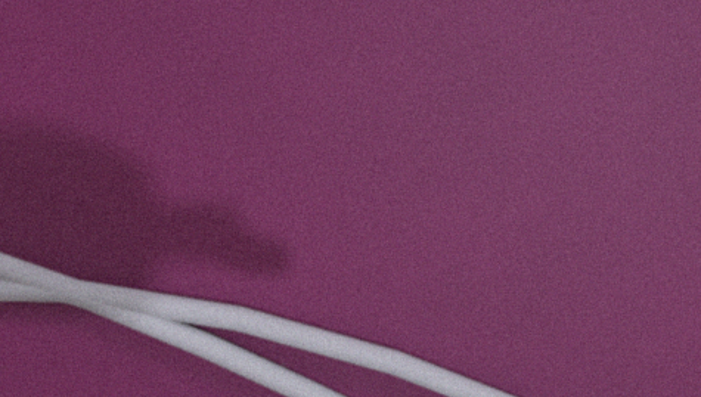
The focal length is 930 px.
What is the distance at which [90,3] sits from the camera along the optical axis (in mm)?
212

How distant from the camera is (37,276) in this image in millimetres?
219

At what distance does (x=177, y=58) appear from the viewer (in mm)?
216

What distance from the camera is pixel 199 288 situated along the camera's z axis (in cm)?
22.7

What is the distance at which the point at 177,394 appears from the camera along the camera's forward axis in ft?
0.764

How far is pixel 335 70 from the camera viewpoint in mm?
218

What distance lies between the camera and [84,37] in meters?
0.214

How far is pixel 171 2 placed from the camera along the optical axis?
213 millimetres
